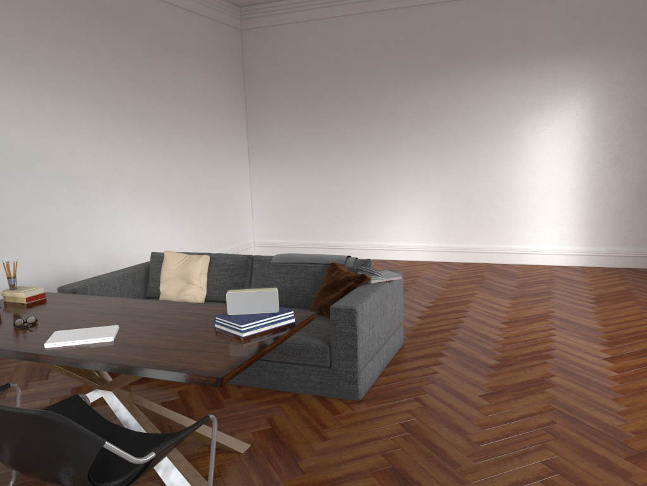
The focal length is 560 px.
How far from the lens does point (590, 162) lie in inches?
292

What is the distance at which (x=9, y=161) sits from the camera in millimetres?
5221

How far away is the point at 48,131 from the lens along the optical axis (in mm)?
5606

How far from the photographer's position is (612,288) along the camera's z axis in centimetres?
644

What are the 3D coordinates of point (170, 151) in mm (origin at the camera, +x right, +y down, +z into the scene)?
(-2018, -1369, 7410)

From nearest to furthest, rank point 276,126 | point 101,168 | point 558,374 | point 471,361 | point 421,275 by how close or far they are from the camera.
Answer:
point 558,374
point 471,361
point 101,168
point 421,275
point 276,126

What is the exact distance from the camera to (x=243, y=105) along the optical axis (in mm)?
9107

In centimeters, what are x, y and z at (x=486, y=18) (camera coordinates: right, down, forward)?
(221, -321, 758)

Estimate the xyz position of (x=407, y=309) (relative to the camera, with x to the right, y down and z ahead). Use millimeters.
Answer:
(888, 573, 5894)

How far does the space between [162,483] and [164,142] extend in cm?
528

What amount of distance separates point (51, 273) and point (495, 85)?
6049 millimetres

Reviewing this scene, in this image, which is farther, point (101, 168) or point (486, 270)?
point (486, 270)

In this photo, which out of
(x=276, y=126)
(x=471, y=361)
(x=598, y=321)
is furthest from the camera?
(x=276, y=126)

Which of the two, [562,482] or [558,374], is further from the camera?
[558,374]

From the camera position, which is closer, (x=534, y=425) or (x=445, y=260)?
(x=534, y=425)

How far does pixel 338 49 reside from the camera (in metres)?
8.43

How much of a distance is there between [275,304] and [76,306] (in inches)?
55.6

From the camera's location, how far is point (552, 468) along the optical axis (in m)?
2.88

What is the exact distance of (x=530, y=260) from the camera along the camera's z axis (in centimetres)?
790

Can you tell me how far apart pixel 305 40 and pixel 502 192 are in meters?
3.76

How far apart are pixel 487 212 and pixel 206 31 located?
481 cm

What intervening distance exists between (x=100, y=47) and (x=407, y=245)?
4.92m

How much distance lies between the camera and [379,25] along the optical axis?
8.14 m
